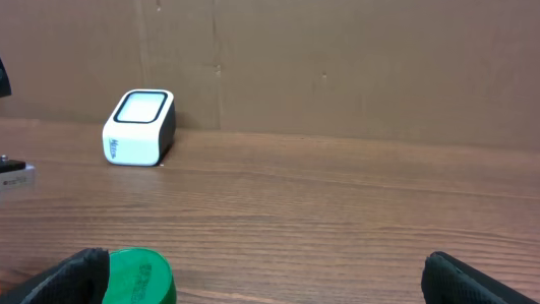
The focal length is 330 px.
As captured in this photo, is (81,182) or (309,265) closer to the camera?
(309,265)

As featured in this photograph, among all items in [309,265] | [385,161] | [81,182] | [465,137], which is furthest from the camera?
[465,137]

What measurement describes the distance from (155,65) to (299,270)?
0.463 m

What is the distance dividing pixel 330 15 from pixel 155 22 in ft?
0.996

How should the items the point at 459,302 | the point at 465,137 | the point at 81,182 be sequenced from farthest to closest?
the point at 465,137 → the point at 81,182 → the point at 459,302

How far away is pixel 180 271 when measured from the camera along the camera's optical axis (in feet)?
1.076

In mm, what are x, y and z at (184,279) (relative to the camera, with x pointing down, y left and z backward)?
(123, 82, -319)

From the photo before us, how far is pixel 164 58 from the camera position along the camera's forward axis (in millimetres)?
600

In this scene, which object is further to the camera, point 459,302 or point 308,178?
point 308,178

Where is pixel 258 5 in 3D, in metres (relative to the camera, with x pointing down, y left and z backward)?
(-0.242, 0.018, -0.540)

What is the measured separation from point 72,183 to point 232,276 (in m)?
0.294

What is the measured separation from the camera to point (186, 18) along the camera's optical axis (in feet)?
1.849

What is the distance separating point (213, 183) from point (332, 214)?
0.172m

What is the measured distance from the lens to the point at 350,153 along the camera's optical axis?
567 mm

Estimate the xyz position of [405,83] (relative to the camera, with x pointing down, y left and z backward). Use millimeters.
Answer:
(-117, -233, -566)

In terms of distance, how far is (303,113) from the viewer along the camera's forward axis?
2.012 feet

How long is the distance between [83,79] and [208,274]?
51.3cm

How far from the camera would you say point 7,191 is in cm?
25.0

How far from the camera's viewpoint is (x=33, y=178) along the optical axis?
0.271m

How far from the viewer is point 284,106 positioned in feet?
2.009

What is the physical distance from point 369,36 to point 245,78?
0.224 m

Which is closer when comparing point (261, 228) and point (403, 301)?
point (403, 301)

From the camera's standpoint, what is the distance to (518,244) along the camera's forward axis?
1.214 ft
